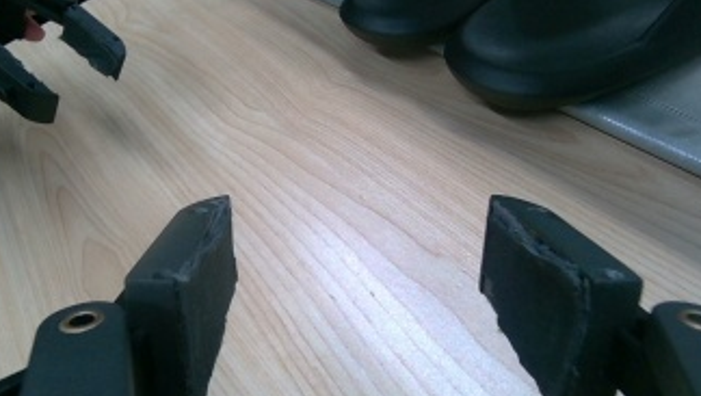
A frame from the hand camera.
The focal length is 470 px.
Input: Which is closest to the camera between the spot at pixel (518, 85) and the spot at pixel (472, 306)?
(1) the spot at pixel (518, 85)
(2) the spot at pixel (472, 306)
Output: 2
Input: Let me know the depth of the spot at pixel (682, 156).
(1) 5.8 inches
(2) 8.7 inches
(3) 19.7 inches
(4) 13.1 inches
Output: 2
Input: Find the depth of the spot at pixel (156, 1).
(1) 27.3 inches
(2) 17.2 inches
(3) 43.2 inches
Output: 2
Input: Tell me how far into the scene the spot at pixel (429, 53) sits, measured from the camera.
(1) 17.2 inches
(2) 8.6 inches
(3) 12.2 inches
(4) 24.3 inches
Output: 3
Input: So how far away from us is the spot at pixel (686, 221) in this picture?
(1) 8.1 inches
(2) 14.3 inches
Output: 1
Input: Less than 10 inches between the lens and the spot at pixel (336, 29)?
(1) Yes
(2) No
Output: 2
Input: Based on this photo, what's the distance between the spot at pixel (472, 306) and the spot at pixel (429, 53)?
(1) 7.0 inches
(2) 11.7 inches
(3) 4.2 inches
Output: 1
